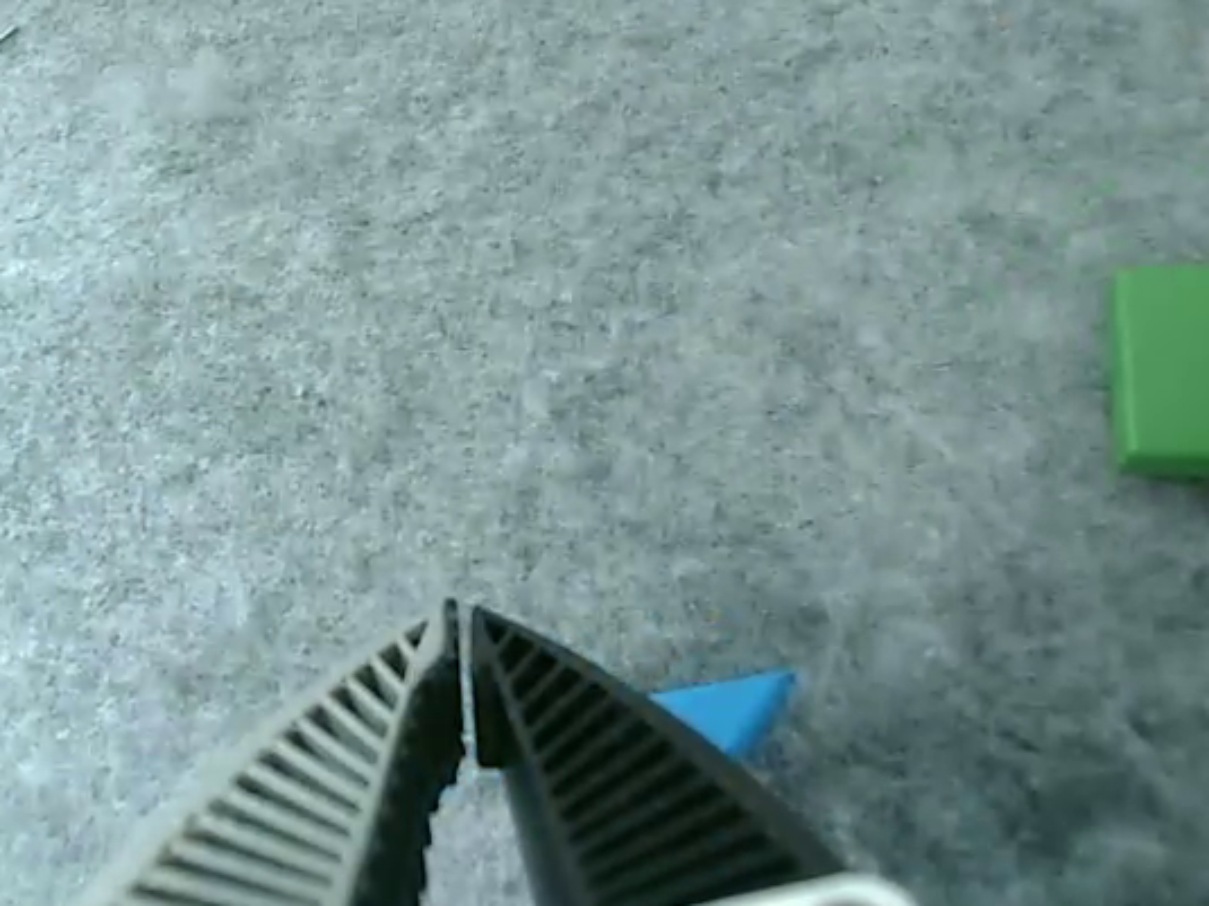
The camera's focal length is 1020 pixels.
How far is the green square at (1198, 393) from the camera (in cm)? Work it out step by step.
Actual size ≈ 3.5 cm
Endpoints: (1198, 267), (1198, 477)
Apparent size = 477 − 267 = 210 px
Distance = focal length × actual size ÷ apparent size = 1020 × 3.5 ÷ 210 = 17.0 cm
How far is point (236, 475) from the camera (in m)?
0.213
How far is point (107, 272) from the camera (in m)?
0.242
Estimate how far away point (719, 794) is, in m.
0.091
